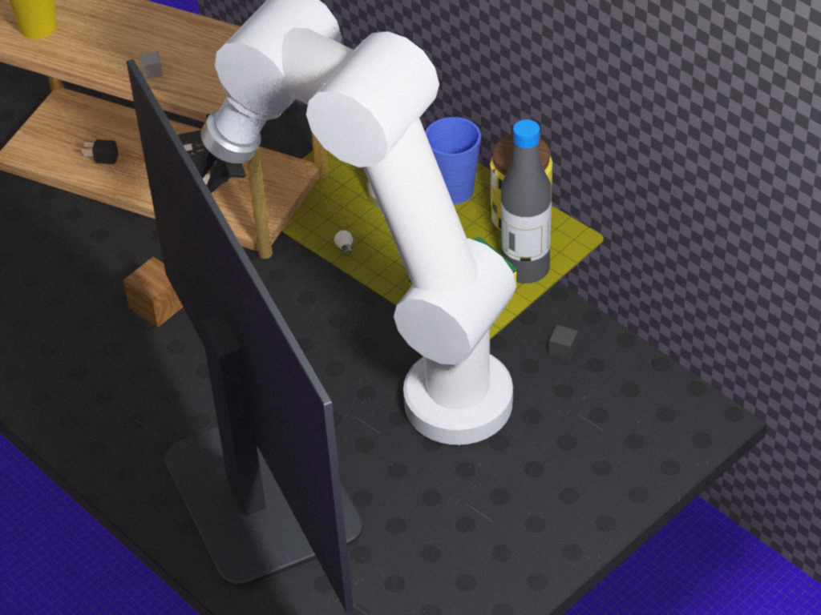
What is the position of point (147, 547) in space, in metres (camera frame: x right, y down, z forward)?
(-0.292, 0.267, 2.232)

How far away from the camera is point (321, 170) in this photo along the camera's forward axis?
102.88 inches

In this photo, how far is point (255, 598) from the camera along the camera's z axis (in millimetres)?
2180

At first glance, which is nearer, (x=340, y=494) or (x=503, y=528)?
(x=340, y=494)

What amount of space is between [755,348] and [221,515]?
970 mm

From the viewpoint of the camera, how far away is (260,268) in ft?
8.259

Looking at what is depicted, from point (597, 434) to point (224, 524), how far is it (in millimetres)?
442

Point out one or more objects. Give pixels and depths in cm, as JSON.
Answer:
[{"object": "cup", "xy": [455, 154], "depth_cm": 250.4}, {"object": "plug", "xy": [102, 151], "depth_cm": 261.3}]

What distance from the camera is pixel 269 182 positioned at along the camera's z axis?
2.599 metres

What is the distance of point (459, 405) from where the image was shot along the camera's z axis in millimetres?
2299

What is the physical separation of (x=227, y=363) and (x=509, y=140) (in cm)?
59.4

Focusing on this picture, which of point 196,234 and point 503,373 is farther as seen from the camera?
point 503,373

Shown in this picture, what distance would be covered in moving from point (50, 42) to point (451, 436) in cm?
71.5

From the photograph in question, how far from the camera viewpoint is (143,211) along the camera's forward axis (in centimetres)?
258.4

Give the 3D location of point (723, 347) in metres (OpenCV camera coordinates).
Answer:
(0.459, 0.058, 2.944)

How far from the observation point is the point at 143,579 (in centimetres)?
315.6

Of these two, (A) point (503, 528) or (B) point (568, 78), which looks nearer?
(A) point (503, 528)

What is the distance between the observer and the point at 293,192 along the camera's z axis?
2.584 m
